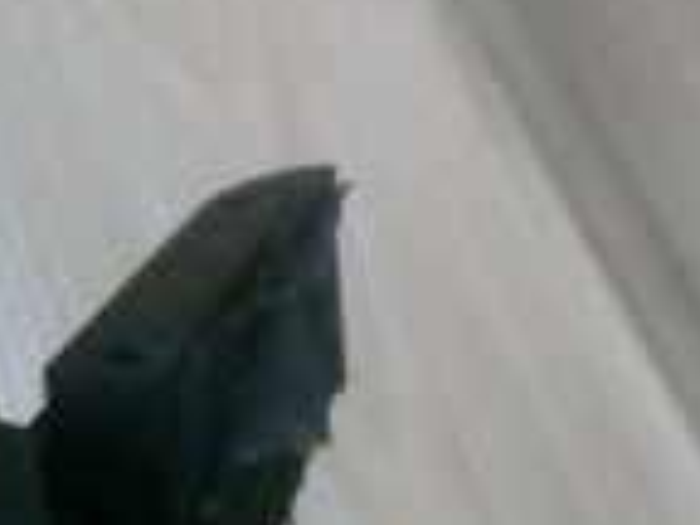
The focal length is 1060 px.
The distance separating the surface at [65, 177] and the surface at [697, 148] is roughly 12.5 centimeters.
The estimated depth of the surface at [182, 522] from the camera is 7.5 centimeters.
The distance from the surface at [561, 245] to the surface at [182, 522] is 14.0 centimeters.
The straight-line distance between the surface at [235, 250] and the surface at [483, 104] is 13.2 centimeters.
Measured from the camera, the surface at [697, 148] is 20.2 centimeters away.
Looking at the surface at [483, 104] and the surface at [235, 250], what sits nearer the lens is the surface at [235, 250].
